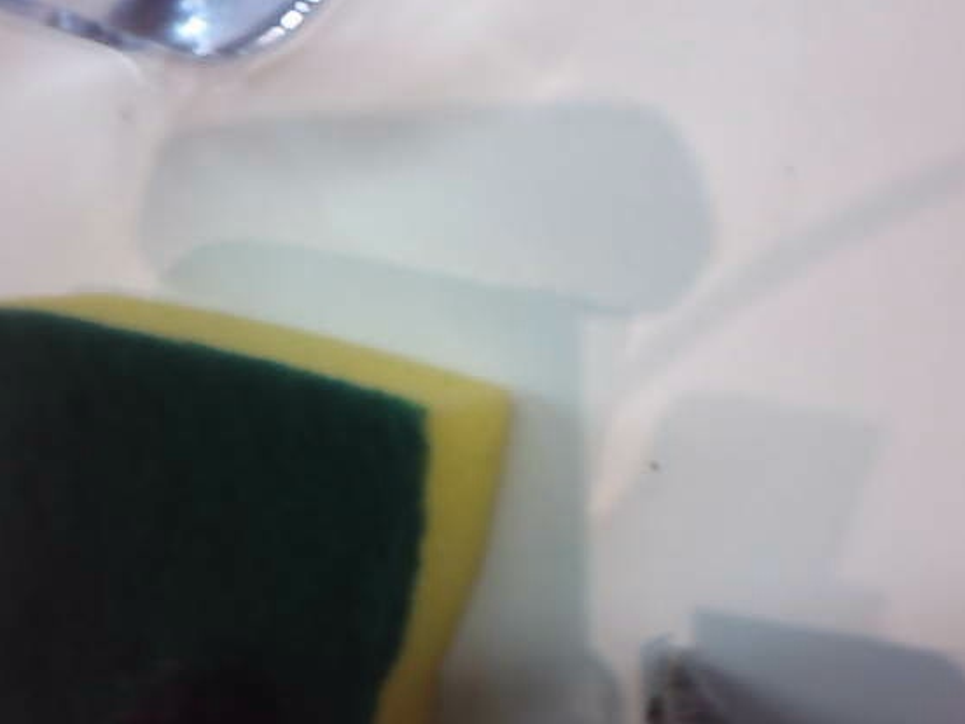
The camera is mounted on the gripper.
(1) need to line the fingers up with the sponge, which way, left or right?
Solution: Left.
